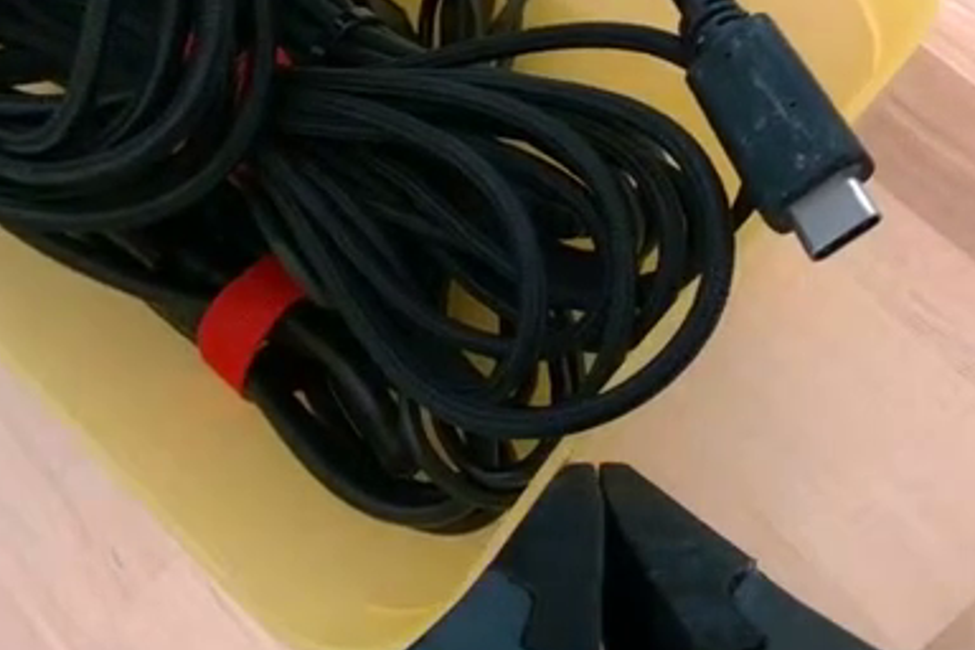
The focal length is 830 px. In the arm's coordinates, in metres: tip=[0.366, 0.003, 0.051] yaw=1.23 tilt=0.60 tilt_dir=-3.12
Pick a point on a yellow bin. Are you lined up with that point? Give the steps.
Yellow bin: pixel (344, 580)
Going straight down, the gripper lands at: (644, 503)
Offset right in the image ≈ -0.064 m
Offset up in the image ≈ -0.016 m
Image right, in the arm's axes = (cos(yaw), sin(yaw)) = (cos(1.23), sin(1.23)) = (0.334, 0.942)
Image up, in the arm's axes = (-sin(yaw), cos(yaw)) = (-0.942, 0.334)
Move = offset right * image right + offset up * image up = -0.064 * (0.334, 0.942) + (-0.016) * (-0.942, 0.334) = (-0.006, -0.066) m
New position = tip + move = (0.366, 0.003) + (-0.006, -0.066) = (0.360, -0.063) m
Length of the move = sqrt((-0.006)^2 + (-0.066)^2) = 0.066 m
Lined up (within 0.02 m)? 0.066 >= 0.02, so no
